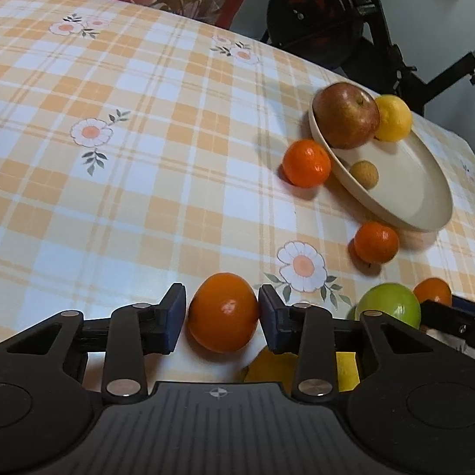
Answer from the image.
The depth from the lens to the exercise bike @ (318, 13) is 111.4 cm.
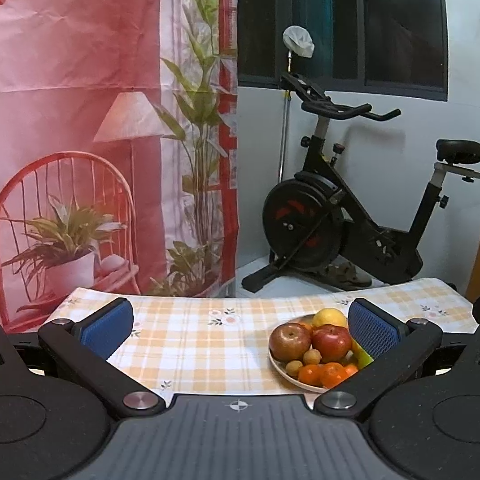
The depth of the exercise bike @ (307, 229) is 160.0 cm.
